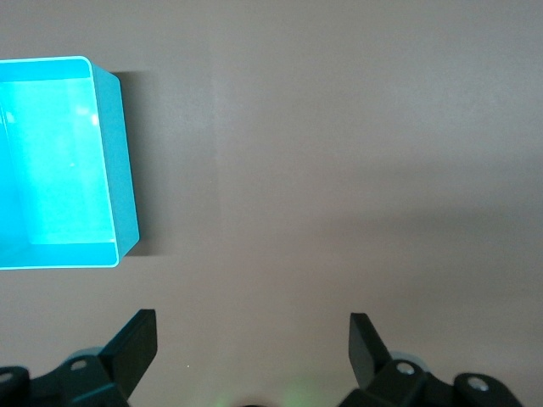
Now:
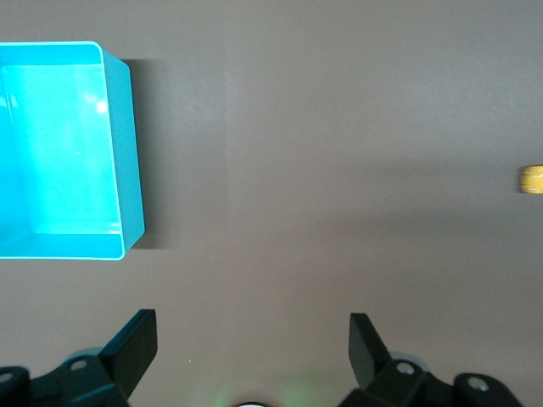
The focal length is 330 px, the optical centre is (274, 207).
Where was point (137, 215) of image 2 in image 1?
[131, 223]
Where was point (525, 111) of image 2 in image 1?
[506, 108]
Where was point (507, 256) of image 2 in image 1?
[497, 251]
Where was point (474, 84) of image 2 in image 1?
[455, 83]
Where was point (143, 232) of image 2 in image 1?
[138, 240]
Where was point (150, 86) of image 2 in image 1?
[140, 97]
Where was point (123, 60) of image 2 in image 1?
[113, 73]
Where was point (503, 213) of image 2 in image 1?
[490, 208]
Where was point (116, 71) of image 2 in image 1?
[106, 84]
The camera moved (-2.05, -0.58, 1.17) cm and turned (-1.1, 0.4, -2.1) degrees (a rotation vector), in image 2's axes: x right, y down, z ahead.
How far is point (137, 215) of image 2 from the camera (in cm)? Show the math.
In image 1: (131, 223)
Lens distortion: small
With the camera's turn undone = (131, 223) rotated by (1.1, -0.4, 2.1) degrees = (128, 211)
Disparity in x = 128 − 137 = -9 px, too small to triangulate
Depth by eye ≈ 57.1 cm
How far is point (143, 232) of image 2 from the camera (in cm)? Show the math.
In image 1: (138, 240)
Lens distortion: small
With the camera's turn undone = (138, 240) rotated by (1.1, -0.4, 2.1) degrees = (135, 229)
Disparity in x = 135 − 143 = -8 px, too small to triangulate
Depth by eye ≈ 61.1 cm
